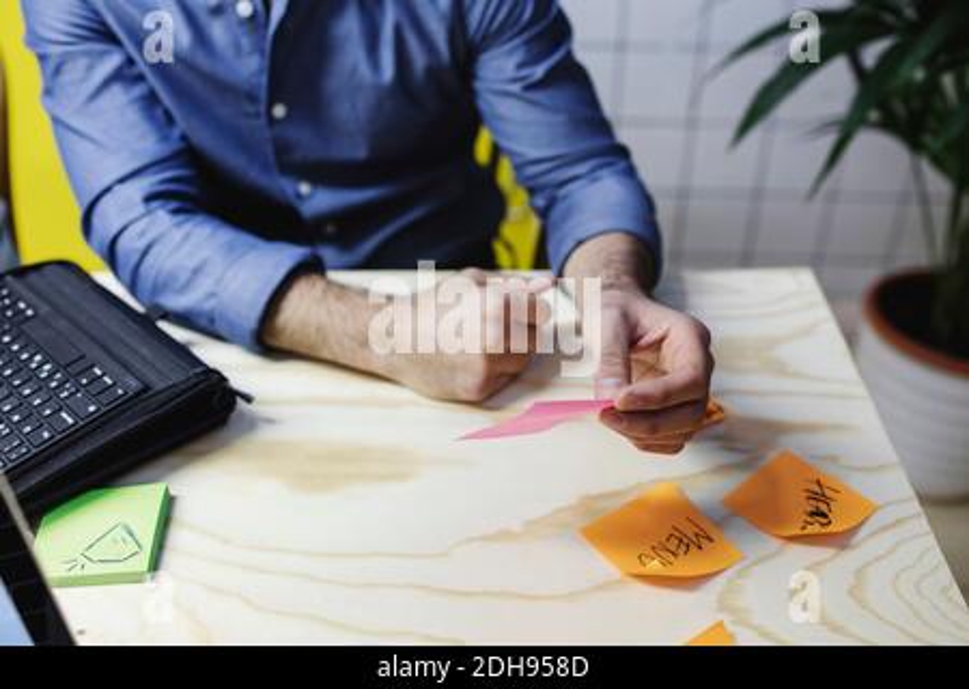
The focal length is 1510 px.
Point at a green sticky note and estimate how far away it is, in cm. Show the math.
Location: (104, 537)
Edges: (39, 560), (166, 511)
Apparent size = √((166 - 39)² + (560 - 511)²) = 136 px
True size ≈ 7.5 cm
Distance from the camera = focal length × true size / apparent size = 1510 × 7.5 / 136 = 83.3 cm
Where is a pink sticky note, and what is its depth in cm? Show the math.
Location: (541, 418)
Edges: (461, 438), (610, 401)
Apparent size = √((610 - 461)² + (438 - 401)²) = 154 px
True size ≈ 8.9 cm
Distance from the camera = focal length × true size / apparent size = 1510 × 8.9 / 154 = 87.3 cm
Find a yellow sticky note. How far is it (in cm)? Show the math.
Location: (662, 537)
Edges: (586, 526), (741, 554)
Apparent size = √((741 - 586)² + (554 - 526)²) = 158 px
True size ≈ 8.8 cm
Distance from the camera = focal length × true size / apparent size = 1510 × 8.8 / 158 = 84.1 cm
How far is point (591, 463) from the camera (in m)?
0.895
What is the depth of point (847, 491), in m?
0.872
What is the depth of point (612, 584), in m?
0.811
